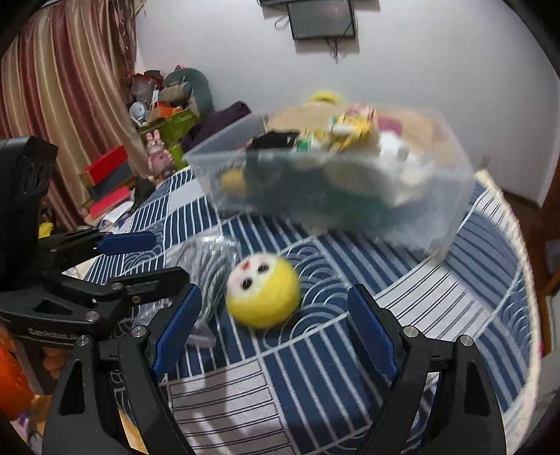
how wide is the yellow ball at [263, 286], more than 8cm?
Nope
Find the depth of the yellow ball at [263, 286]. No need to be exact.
Looking through the camera, the yellow ball at [263, 286] is about 0.12m away.
